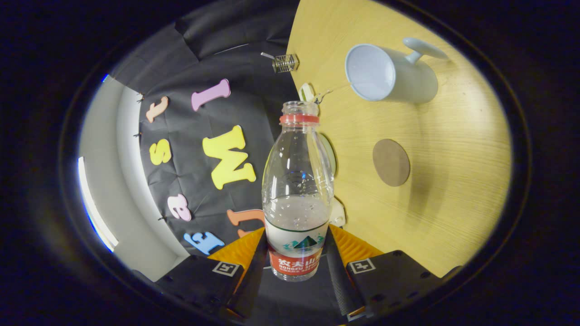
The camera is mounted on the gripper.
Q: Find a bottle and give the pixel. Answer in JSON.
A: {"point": [297, 189]}
